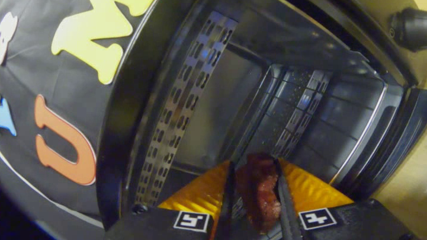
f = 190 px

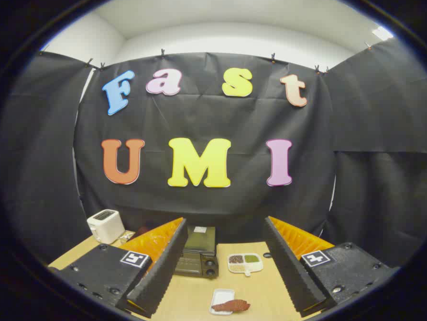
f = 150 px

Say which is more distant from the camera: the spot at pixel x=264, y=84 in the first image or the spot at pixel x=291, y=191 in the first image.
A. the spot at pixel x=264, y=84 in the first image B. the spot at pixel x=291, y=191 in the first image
A

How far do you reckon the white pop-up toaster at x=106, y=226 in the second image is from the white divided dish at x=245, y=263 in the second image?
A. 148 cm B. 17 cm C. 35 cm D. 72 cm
D

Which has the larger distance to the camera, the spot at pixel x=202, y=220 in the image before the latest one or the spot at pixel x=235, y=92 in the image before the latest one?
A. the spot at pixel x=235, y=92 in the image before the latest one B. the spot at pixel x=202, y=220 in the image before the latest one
A

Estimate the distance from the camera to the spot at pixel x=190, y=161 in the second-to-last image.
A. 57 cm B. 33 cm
B

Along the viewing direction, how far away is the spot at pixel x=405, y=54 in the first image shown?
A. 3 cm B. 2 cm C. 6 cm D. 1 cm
C

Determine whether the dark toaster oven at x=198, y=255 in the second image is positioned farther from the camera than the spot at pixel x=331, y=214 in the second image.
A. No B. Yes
A

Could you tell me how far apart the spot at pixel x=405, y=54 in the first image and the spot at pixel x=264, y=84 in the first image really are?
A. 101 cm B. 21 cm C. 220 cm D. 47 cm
B

